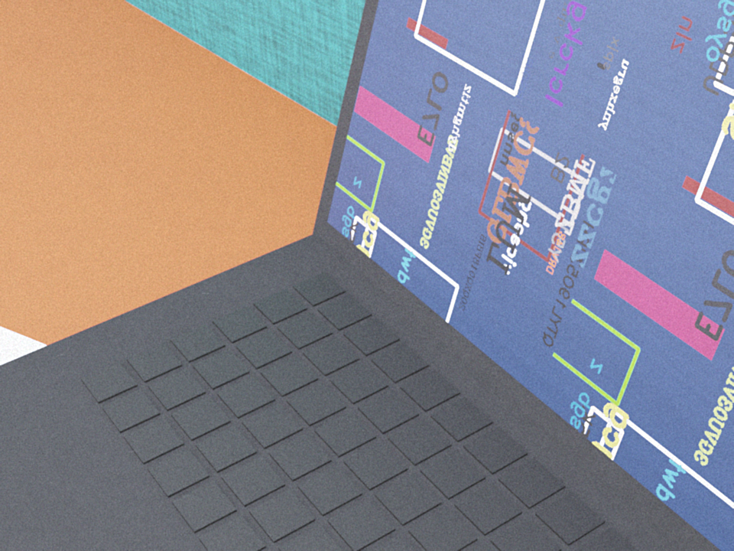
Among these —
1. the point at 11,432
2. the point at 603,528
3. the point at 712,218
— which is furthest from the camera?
the point at 11,432

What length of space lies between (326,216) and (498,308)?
0.363ft

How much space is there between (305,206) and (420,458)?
18.5cm

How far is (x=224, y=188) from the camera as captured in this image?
56.6 cm

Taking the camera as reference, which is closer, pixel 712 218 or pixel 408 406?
pixel 712 218

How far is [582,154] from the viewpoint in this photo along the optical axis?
0.383m

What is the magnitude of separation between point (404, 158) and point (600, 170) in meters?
0.101

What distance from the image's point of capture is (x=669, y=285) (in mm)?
361

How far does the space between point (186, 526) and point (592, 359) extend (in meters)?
0.147

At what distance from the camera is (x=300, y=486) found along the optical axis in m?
0.393

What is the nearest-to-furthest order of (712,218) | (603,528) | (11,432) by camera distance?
(712,218)
(603,528)
(11,432)

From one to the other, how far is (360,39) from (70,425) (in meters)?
0.191

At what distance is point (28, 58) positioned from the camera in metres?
0.685

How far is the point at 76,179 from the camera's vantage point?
577mm

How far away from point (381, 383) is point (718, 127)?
0.519 feet

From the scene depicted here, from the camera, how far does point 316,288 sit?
0.479 m

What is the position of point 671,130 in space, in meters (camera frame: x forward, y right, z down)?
(0.354, 0.094, -0.044)

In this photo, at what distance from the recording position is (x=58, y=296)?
0.502 metres

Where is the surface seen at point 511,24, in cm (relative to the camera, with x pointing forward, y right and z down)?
(40.3, 5.1, -8.7)

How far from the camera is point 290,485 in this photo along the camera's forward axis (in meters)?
0.394

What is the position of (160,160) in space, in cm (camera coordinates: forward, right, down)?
(58.9, -10.6, -5.9)

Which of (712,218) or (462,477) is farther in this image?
(462,477)

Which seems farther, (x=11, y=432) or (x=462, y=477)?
(x=11, y=432)
